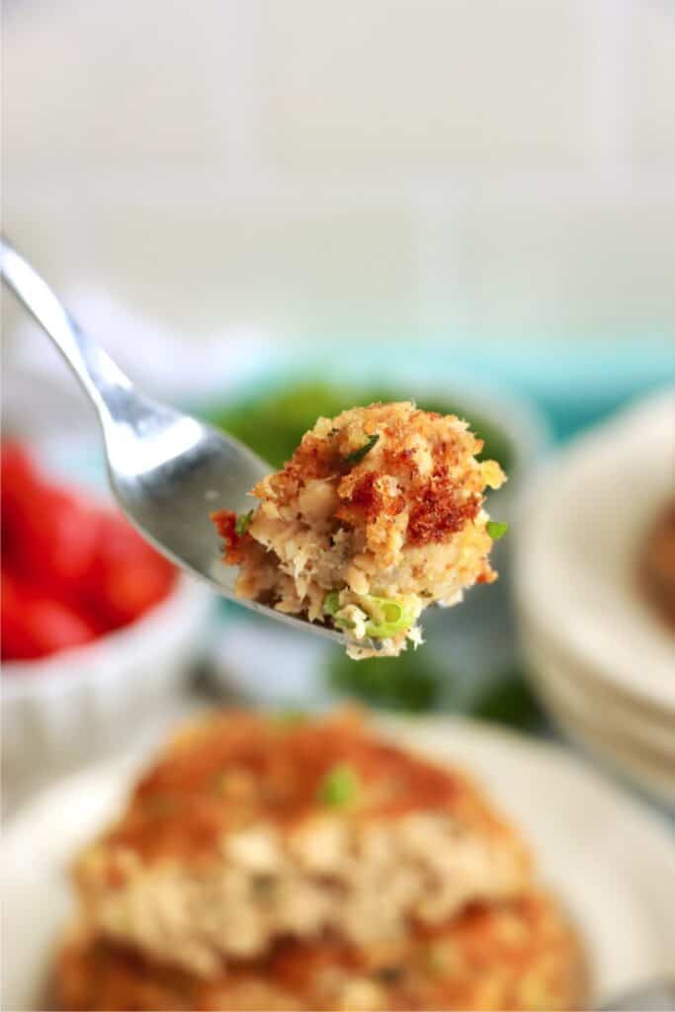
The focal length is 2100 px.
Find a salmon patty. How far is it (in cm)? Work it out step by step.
Location: (290, 845)
Edges: (75, 870), (508, 825)
Apparent span = √((508 - 75)² + (870 - 825)²) = 435 px
True span ≈ 8.0 cm
Depth = focal length · true span / apparent span = 2100 · 8.0 / 435 = 38.6 cm
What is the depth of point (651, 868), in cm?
40.6
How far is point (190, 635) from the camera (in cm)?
45.9
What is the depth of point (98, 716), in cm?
44.7
